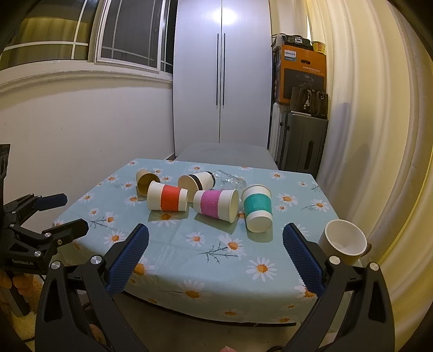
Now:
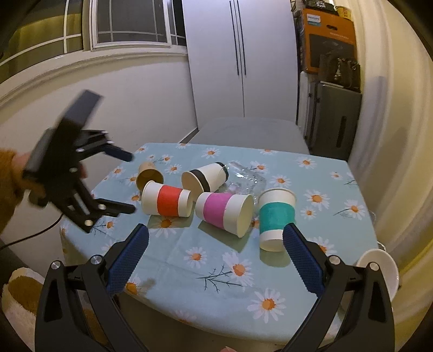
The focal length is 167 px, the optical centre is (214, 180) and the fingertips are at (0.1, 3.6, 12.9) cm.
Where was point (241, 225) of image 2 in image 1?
[232, 212]
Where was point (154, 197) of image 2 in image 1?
[159, 193]
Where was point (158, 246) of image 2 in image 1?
[162, 233]
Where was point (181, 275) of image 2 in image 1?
[186, 252]
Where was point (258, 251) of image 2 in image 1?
[246, 233]
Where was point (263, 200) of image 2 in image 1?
[247, 194]
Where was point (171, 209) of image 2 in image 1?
[173, 203]
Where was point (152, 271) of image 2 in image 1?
[159, 251]
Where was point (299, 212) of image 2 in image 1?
[274, 207]
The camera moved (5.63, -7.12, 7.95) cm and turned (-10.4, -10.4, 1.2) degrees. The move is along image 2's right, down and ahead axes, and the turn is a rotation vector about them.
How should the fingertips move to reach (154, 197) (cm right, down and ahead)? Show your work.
Match in image 1: (159, 193)
Lens distortion: small
Corrected for the turn = (159, 193) rotated by (10.4, 10.4, -1.2) degrees = (191, 163)
Parallax in x = 191 - 154 = 37 px
Pixels from centre = 191 - 214 = -23 px
Depth = (focal length · move right - pixels from centre · move ahead) / parallax = (167 · 5.63 - (-23) · 7.95) / 37 = (940.21 - (-182.85)) / 37 = 1123.06 / 37 = 30.4 cm
Right of the camera ≈ -11.3 cm
Down from the camera ≈ 3.3 cm
Offset = (right, down, depth) - fingertips = (-11.3, 3.3, 30.4) - (0.1, 3.6, 12.9) = (-11.4, -0.3, 17.5) cm
Would closing now pinch that exact spot? no
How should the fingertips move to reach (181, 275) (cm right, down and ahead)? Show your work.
Match in image 1: (186, 252)
Lens distortion: too large to triangulate
Estimated depth ≈ 23.2 cm
Right of the camera ≈ -5.2 cm
Down from the camera ≈ 15.3 cm
Offset = (right, down, depth) - fingertips = (-5.2, 15.3, 23.2) - (0.1, 3.6, 12.9) = (-5.3, 11.7, 10.3) cm
Would closing now pinch that exact spot? no
